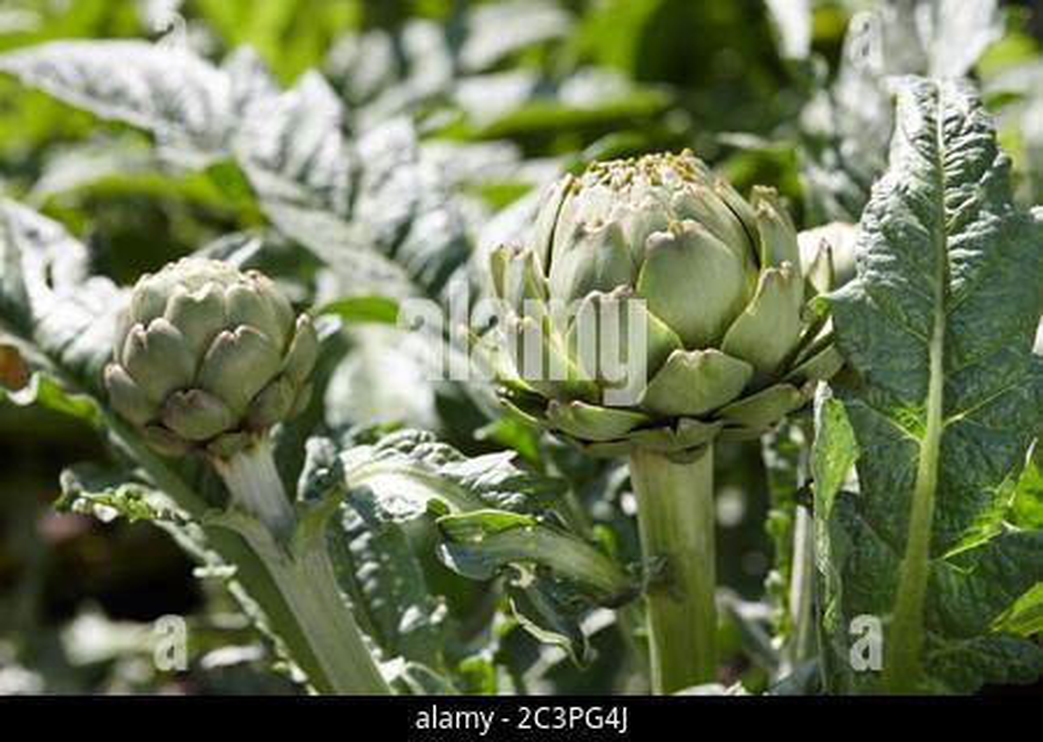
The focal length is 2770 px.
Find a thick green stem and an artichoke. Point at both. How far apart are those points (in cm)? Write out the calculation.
Thick green stem: at (300, 576), depth ≈ 89.3 cm
Artichoke: at (677, 318), depth ≈ 81.6 cm
Difference across the image ≈ 14.3 cm
Depth difference = 89.3 - 81.6 = 7.7 cm
Straight-line distance = √(difference across the image² + depth difference²) = √(14.3² + 7.7²) = 16.2 cm
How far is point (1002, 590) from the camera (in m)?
0.85
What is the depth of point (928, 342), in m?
0.86
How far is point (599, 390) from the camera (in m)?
0.83
